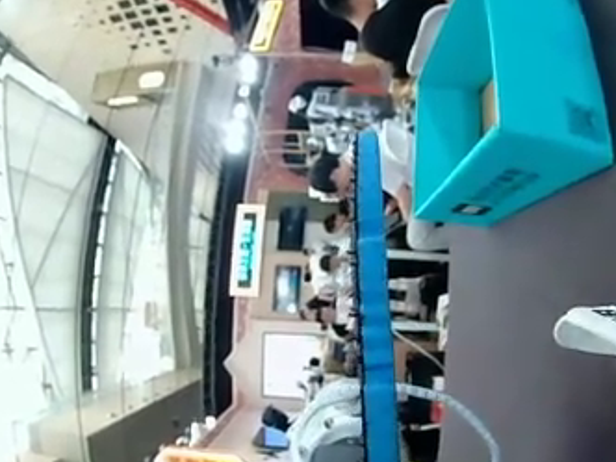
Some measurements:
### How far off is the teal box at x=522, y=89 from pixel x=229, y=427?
about 6.93 m

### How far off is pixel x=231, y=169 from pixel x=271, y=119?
about 1.24 m

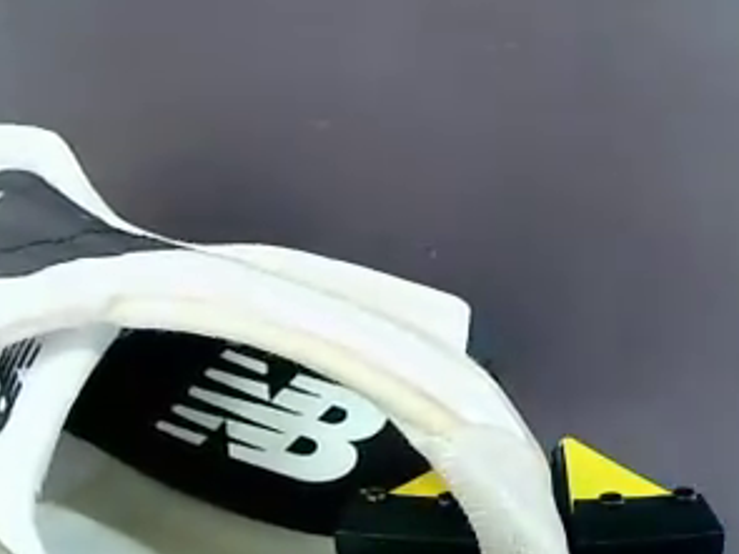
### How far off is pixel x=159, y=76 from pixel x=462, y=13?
about 0.18 m

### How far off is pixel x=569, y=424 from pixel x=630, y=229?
about 0.11 m

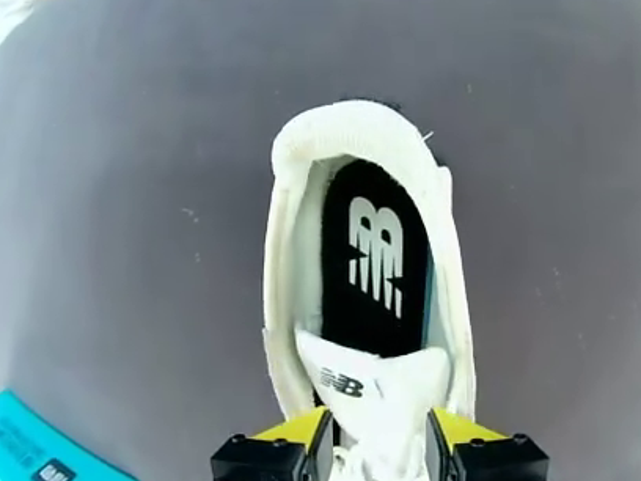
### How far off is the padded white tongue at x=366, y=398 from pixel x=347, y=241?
about 0.08 m

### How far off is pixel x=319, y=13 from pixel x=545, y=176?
about 0.20 m

